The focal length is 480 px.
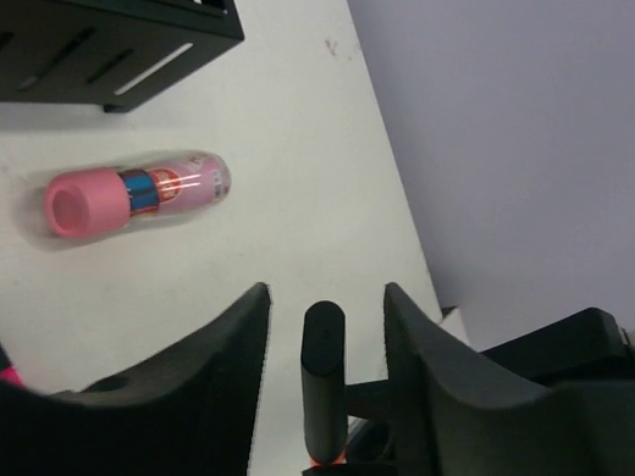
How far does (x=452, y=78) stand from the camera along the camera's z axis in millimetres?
719

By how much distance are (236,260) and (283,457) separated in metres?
0.18

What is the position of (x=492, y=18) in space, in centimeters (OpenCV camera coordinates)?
(25.5, -32.0, 67.4)

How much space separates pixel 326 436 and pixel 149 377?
0.10 m

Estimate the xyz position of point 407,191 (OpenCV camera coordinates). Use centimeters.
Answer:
(15.1, -7.9, 79.3)

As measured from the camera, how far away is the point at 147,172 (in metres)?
0.33

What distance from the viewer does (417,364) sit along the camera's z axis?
0.306 feet

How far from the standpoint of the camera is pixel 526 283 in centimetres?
72.2

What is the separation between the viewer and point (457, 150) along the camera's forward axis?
2.420 ft

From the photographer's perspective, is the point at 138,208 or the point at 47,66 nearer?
the point at 47,66

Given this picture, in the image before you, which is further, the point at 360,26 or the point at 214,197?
the point at 360,26

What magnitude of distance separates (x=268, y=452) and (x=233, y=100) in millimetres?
330

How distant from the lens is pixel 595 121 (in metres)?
0.63

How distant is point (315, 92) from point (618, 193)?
43.8 cm

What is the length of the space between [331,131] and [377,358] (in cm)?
29.3

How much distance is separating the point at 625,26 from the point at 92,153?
65.2cm

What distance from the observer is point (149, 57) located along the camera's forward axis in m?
0.28

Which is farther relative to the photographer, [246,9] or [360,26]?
[360,26]

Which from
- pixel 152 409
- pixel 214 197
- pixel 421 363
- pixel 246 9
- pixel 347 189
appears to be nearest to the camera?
pixel 152 409

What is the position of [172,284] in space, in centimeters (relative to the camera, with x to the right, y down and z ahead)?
(-11.1, 3.6, 37.4)

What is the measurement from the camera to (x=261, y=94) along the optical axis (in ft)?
1.69

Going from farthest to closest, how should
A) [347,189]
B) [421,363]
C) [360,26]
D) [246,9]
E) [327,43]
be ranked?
[360,26], [327,43], [347,189], [246,9], [421,363]

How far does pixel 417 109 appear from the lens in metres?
0.76
